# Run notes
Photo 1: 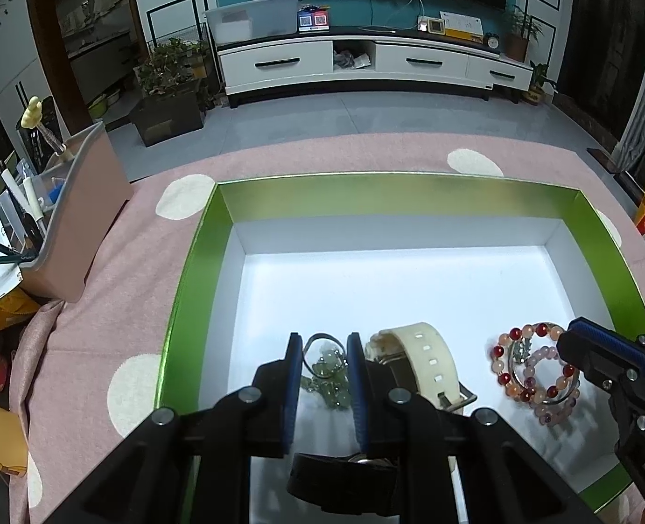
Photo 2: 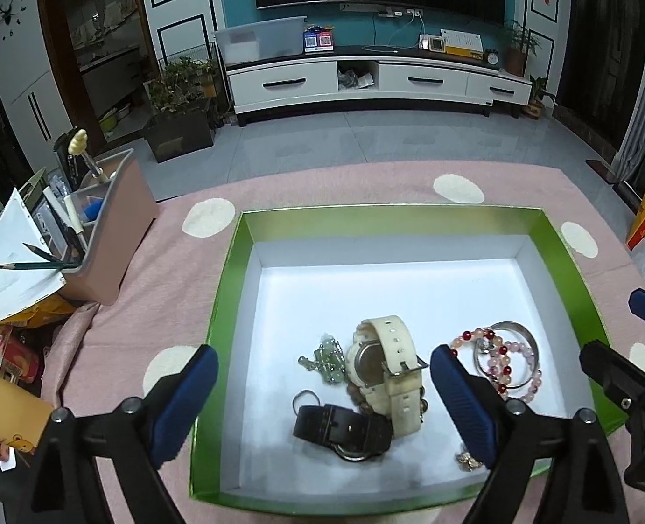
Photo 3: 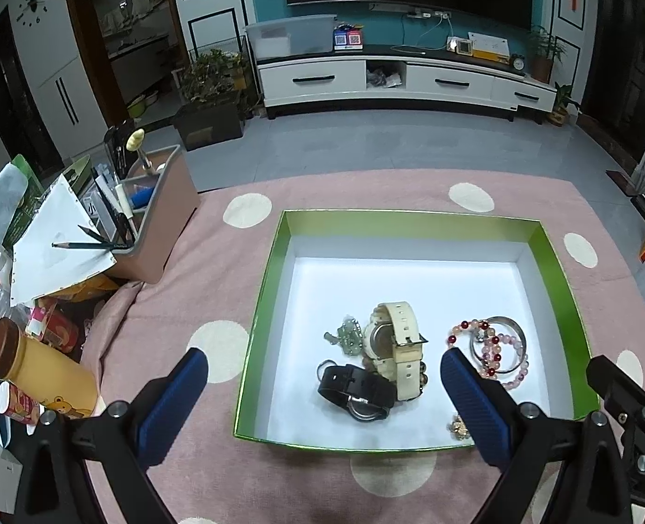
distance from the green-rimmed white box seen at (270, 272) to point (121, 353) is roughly 0.22 m
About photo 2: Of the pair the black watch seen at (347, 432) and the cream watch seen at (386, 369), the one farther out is the cream watch.
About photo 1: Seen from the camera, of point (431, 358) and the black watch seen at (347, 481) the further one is point (431, 358).
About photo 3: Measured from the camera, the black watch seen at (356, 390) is 0.17 m away.
